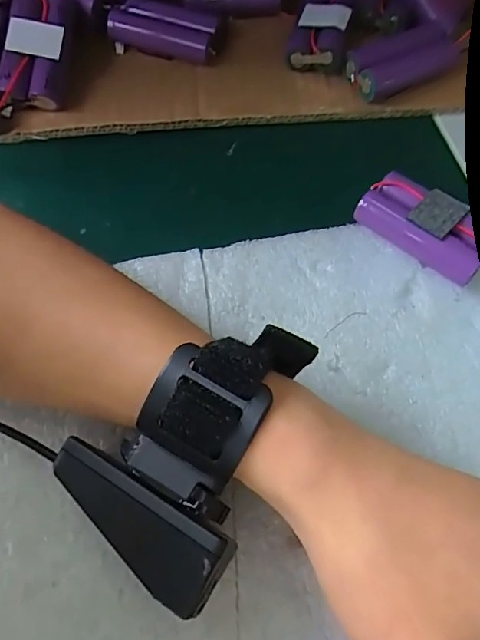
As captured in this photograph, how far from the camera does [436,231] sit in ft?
0.737

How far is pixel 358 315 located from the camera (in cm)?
22.5

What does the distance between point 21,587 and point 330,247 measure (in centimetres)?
20.2

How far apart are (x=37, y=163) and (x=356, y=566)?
28.6 centimetres

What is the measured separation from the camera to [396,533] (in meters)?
0.130

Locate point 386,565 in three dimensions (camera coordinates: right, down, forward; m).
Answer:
(0.040, 0.067, 0.127)

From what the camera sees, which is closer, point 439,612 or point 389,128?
point 439,612

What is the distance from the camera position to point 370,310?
226 mm

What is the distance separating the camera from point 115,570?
7.13 inches

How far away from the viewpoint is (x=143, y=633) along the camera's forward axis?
172mm

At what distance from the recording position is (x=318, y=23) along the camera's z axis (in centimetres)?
29.4

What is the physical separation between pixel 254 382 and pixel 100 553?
101 millimetres

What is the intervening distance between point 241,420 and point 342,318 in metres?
0.100

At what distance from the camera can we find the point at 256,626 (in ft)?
0.568

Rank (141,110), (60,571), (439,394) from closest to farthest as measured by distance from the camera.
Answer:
1. (60,571)
2. (439,394)
3. (141,110)

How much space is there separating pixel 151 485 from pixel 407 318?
0.139 m

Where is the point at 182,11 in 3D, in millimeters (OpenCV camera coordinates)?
(-37, -198, 301)

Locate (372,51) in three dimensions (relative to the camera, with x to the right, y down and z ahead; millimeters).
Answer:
(81, -165, 288)

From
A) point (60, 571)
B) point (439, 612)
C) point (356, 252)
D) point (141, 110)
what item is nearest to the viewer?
point (439, 612)

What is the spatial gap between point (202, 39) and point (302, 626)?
0.320m

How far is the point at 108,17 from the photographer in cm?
29.5

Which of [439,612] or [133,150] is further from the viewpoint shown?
[133,150]

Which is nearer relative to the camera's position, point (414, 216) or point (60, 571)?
point (60, 571)
